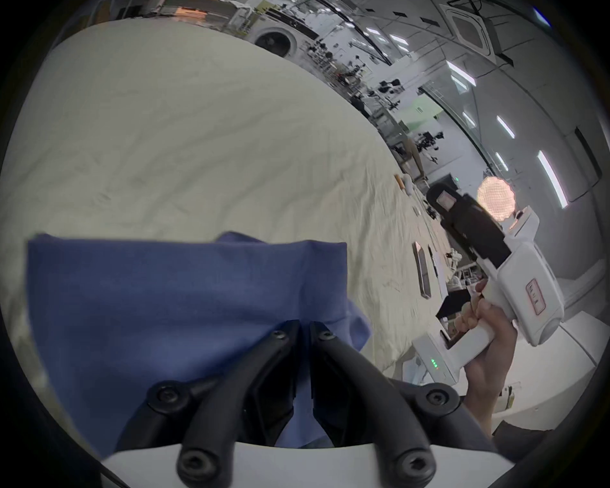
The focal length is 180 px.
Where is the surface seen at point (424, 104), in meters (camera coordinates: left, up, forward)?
(-3.441, 4.042, 3.467)

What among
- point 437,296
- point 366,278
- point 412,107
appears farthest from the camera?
point 412,107

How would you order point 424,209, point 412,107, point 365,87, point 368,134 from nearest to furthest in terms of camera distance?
1. point 368,134
2. point 424,209
3. point 412,107
4. point 365,87

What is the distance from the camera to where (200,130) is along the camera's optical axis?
0.155 meters

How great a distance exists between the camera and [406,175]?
30.52 inches

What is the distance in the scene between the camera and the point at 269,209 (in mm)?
181

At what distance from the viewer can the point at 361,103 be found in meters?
3.551

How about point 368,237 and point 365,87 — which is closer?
point 368,237

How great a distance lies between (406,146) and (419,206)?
103.2cm

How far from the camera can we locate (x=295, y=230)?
7.62 inches

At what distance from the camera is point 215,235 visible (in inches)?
5.31

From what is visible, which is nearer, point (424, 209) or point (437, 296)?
point (437, 296)

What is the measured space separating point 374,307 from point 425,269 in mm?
345

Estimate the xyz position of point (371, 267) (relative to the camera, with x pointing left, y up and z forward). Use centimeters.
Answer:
(-10.4, -3.7, 27.1)

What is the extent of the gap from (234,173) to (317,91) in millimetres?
592

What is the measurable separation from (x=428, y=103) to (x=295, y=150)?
6123 millimetres

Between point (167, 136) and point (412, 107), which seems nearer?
point (167, 136)

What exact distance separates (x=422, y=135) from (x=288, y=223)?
4.829 m

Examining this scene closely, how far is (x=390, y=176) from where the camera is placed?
1.960 feet

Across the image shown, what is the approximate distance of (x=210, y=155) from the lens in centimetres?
15.6

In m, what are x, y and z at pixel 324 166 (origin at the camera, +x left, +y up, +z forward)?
(-0.033, 0.130, 0.288)

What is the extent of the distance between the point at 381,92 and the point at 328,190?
16.971 ft

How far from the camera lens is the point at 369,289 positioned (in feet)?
0.812
